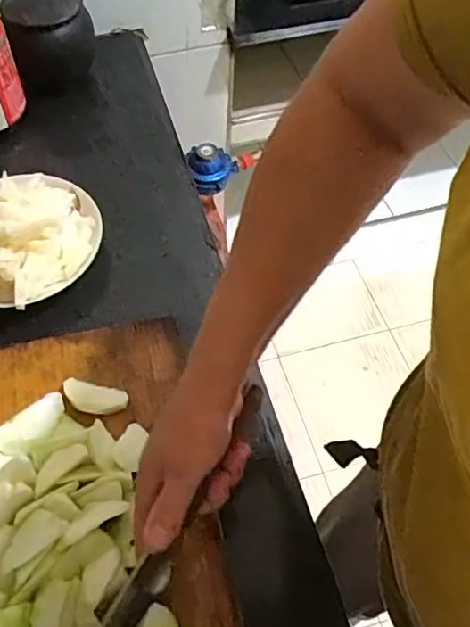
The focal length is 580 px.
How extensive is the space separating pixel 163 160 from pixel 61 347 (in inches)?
12.45

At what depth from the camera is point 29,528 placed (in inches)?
17.42

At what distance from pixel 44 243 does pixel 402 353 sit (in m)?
1.081

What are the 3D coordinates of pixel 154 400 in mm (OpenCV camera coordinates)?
(-74, 80, 535)

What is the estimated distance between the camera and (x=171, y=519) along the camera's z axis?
0.382 m

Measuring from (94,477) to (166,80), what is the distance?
0.702m

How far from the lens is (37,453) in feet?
1.586

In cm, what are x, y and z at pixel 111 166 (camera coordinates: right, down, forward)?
(-16.1, -19.0, 73.9)

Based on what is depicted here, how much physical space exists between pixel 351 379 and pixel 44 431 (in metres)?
1.041

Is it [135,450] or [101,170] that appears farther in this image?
[101,170]

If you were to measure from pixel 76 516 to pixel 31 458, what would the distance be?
0.063 meters

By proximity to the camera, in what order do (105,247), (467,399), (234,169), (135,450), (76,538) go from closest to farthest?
(467,399), (76,538), (135,450), (105,247), (234,169)

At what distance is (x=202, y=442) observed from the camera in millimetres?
385

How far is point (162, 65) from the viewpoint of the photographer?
36.15 inches

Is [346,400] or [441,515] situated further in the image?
[346,400]

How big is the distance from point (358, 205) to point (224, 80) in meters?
0.727

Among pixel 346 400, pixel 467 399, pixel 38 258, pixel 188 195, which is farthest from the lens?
pixel 346 400

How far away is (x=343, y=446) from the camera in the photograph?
48.9cm

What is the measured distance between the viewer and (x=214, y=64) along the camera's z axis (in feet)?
3.170

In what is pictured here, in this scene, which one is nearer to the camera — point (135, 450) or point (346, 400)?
point (135, 450)

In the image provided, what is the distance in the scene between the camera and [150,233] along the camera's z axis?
68.1 centimetres

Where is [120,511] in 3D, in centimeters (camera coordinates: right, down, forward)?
(-8.9, 15.4, 45.5)

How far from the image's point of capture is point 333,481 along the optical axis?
129.5 cm
